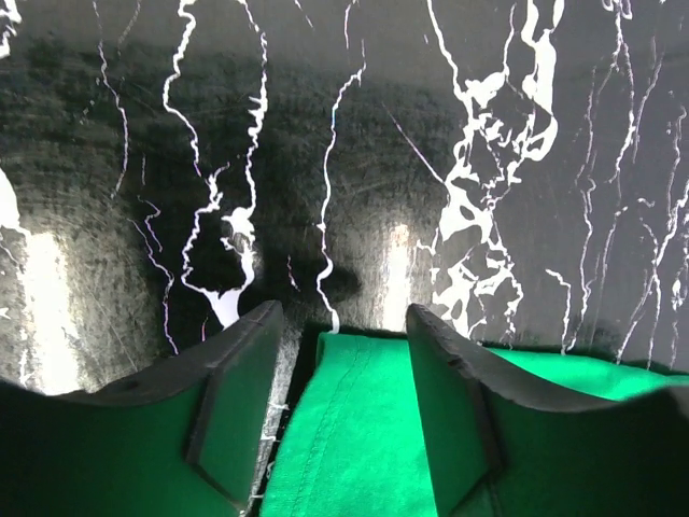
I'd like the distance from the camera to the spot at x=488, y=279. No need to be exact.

19 centimeters or so.

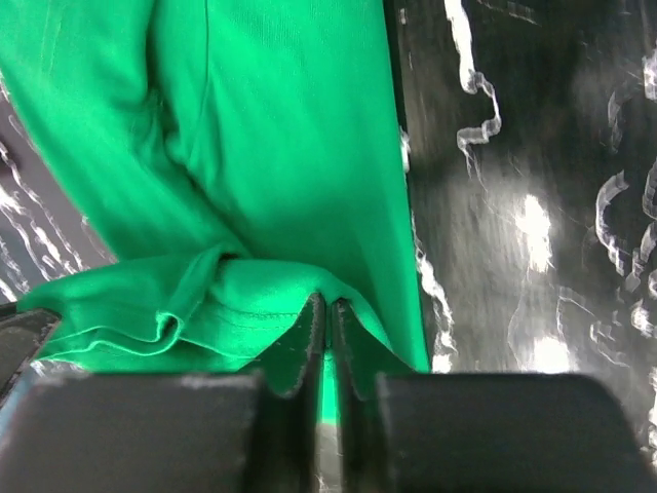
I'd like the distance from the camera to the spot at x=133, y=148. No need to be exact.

21 centimeters or so.

